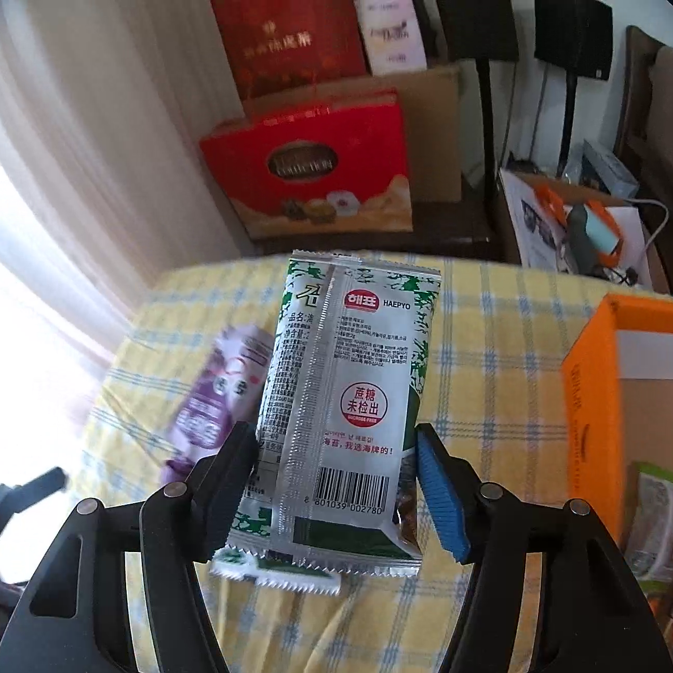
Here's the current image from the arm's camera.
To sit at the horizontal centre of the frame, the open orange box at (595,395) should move left.
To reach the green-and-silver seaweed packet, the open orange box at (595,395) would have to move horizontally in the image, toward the left.
